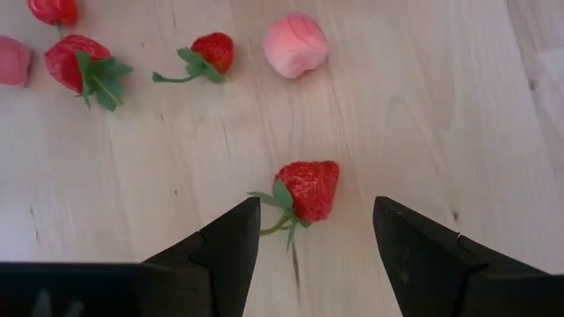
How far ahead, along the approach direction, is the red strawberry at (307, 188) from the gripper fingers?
2.3 cm.
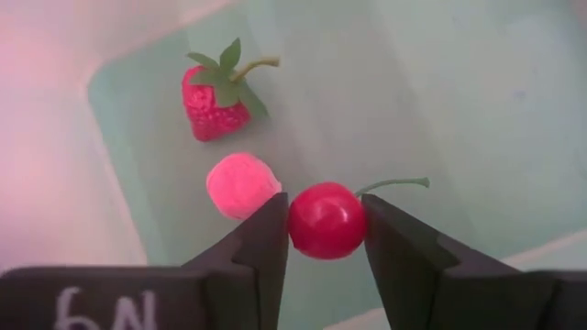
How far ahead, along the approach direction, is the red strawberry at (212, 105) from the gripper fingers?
2.9 cm.
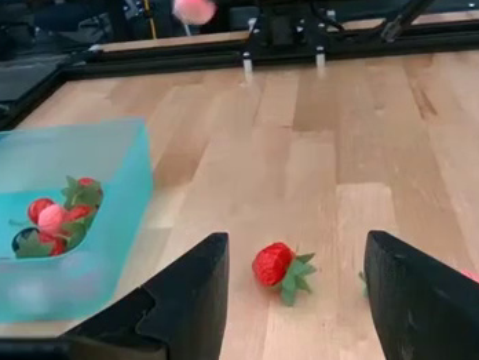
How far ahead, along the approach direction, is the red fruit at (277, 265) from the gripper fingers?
17.1 cm.
